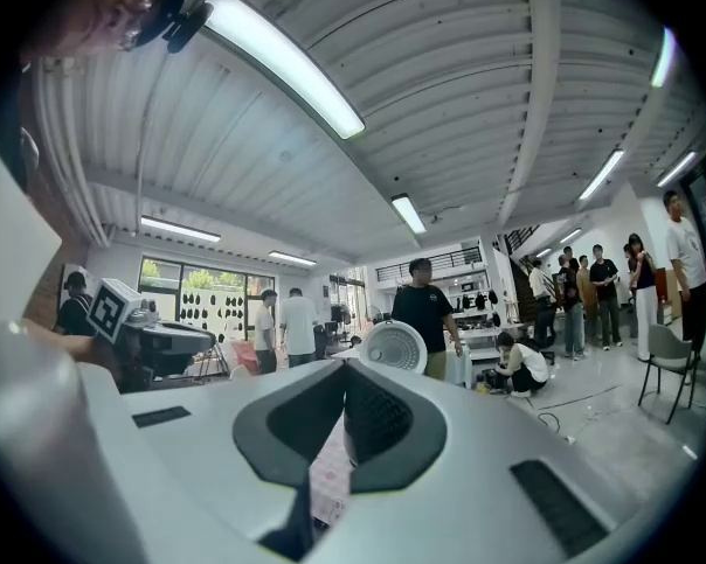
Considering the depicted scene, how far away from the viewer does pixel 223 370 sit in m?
2.924

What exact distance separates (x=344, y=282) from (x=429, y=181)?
3507mm

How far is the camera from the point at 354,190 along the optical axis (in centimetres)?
217.6

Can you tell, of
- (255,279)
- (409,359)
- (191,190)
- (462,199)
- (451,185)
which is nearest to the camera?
(409,359)

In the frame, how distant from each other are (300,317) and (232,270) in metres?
2.836

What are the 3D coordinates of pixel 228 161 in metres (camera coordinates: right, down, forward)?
(-1.294, -1.242, 1.361)

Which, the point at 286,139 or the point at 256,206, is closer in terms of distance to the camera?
the point at 286,139

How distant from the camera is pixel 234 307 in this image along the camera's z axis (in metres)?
3.861

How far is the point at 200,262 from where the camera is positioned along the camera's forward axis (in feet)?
10.507

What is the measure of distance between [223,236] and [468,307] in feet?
15.940

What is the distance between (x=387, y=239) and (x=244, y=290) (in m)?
3.788

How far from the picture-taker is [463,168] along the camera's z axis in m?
1.776

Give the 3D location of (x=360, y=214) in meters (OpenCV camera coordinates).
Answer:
(0.129, -1.119, 2.783)

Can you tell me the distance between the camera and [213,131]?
3.205ft

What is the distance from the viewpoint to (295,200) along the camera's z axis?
2.233 meters

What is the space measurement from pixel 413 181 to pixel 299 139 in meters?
1.492

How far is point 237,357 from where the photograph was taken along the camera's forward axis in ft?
9.308

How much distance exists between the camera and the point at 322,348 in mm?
2846

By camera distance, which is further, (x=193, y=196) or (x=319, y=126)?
(x=193, y=196)

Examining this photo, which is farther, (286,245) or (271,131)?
(286,245)

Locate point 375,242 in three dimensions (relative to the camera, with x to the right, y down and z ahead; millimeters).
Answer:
(530, -918, 3991)

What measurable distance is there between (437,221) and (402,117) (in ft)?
5.443

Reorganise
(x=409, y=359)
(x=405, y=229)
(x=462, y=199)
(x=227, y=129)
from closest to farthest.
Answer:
(x=409, y=359) → (x=227, y=129) → (x=462, y=199) → (x=405, y=229)
